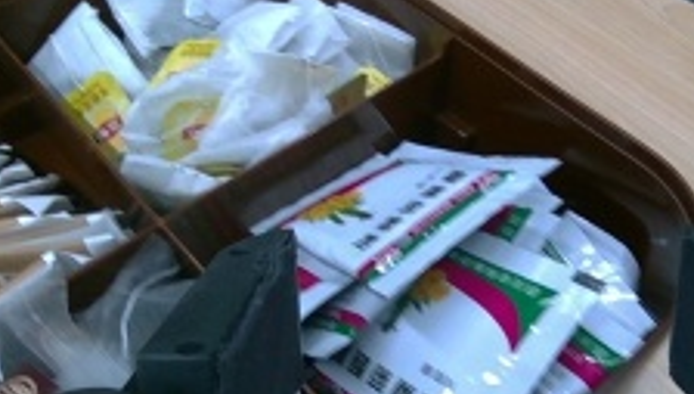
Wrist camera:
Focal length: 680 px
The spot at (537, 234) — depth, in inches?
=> about 8.2 in
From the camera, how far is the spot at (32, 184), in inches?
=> about 9.5 in
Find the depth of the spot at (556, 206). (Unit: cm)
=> about 21.8 cm
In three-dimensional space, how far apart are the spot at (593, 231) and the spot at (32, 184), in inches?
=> about 7.5 in
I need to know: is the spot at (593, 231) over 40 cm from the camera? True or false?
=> false
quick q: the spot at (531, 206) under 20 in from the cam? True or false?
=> true
